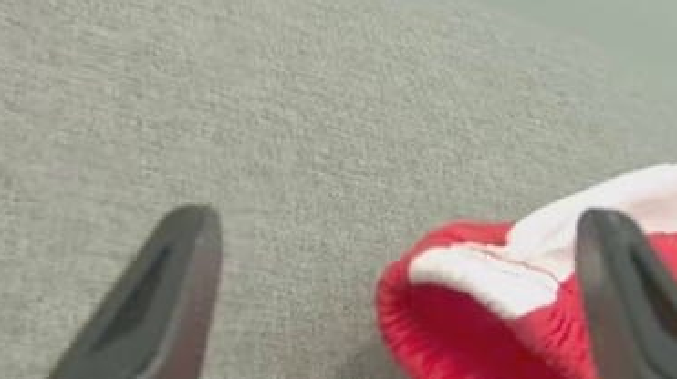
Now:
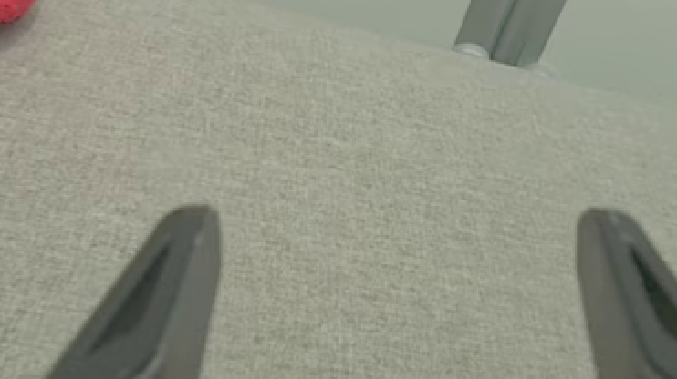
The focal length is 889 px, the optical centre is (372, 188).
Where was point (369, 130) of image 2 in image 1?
[150, 18]
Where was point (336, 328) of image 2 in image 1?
[65, 303]
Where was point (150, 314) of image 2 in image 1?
on the gripper
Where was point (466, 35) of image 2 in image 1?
out of view
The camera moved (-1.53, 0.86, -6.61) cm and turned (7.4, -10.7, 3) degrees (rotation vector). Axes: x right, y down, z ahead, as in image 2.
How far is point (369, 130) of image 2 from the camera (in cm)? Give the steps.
In image 1: (150, 18)
Lens distortion: small
Corrected for the turn = (150, 18) rotated by (-7.4, 10.7, -3) degrees = (317, 145)
Parallax in x = 317 - 369 = -52 px
Pixels from centre = 317 - 372 = -55 px
Depth = (focal length * move right - pixels from centre * move ahead) / parallax = (889 * (-1.53) - (-55) * (-6.61)) / (-52) = (-1360.17 - 363.55) / (-52) = -1723.72 / (-52) = 33.1 cm
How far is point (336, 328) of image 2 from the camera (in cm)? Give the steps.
In image 1: (65, 303)
Lens distortion: small
Corrected for the turn = (65, 303) rotated by (-7.4, 10.7, -3) degrees = (245, 426)
Parallax in y = 426 - 328 = 98 px
Pixels from centre = 426 - 188 = 238 px
Depth = (focal length * move down - pixels from centre * move ahead) / parallax = (889 * 0.86 - 238 * (-6.61)) / 98 = (764.54 - (-1573.18)) / 98 = 2337.72 / 98 = 23.9 cm
